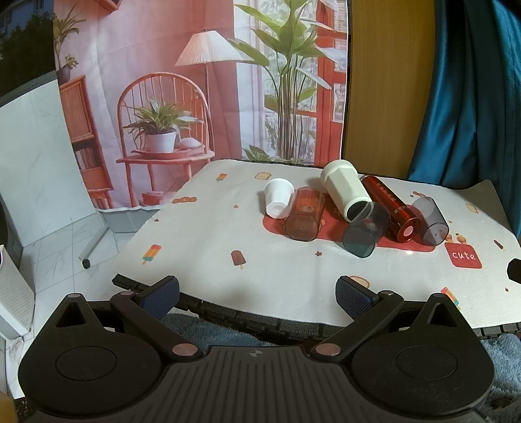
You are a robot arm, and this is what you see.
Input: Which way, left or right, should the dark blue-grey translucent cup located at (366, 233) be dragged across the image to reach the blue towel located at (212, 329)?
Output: Left.
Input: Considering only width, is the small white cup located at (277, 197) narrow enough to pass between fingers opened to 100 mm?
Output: Yes.
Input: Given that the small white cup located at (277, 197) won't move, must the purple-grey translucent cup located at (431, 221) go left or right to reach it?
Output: Left.
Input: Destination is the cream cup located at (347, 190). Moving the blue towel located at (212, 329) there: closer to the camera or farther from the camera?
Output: Farther.
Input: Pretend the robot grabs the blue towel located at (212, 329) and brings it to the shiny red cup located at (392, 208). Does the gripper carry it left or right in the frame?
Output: Right.
